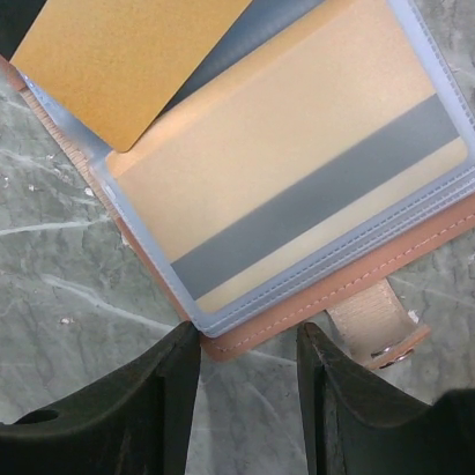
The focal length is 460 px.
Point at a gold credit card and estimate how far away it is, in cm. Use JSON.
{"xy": [109, 58], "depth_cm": 11.1}
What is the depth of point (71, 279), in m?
0.148
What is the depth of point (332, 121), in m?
0.119
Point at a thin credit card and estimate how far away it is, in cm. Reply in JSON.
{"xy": [329, 126], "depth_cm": 11.9}
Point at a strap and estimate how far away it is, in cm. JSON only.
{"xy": [378, 332], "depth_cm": 15.1}
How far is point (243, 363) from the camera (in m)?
0.156
